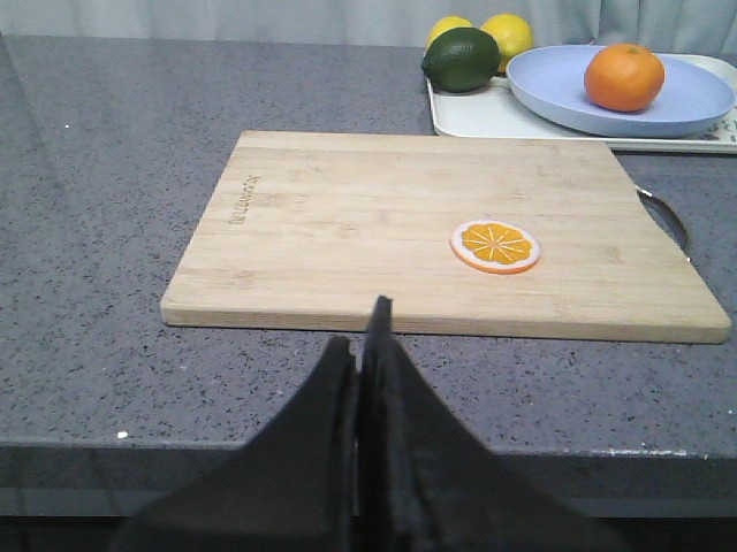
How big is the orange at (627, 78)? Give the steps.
Actual span: about 7.1 cm
Edges: (588, 65), (659, 89)
Apparent span = sqrt((659 - 588)^2 + (89 - 65)^2) = 75 px
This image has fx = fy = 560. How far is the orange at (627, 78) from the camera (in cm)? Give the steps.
Distance from the camera = focal length * actual span / apparent span = 560 * 7.1 / 75 = 53.0 cm
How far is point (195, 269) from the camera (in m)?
0.354
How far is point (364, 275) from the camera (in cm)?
35.3
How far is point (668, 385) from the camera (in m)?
0.307
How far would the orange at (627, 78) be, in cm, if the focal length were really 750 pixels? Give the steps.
Distance from the camera = focal length * actual span / apparent span = 750 * 7.1 / 75 = 71.0 cm
